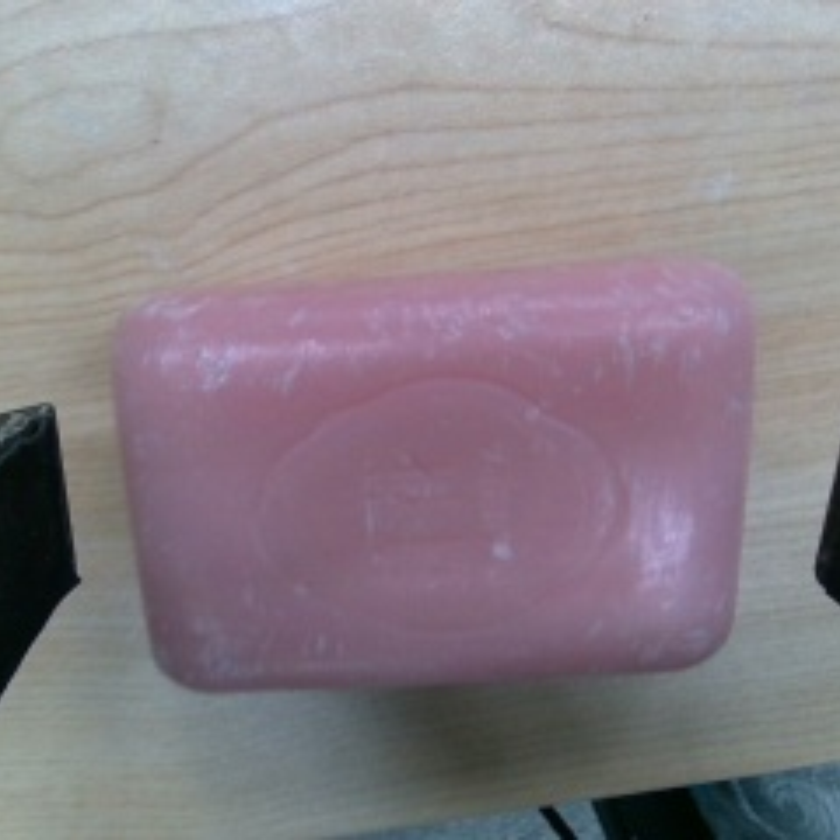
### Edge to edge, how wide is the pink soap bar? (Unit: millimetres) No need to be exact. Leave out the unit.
50

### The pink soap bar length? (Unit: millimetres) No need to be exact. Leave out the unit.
74

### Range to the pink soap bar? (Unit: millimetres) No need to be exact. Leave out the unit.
88

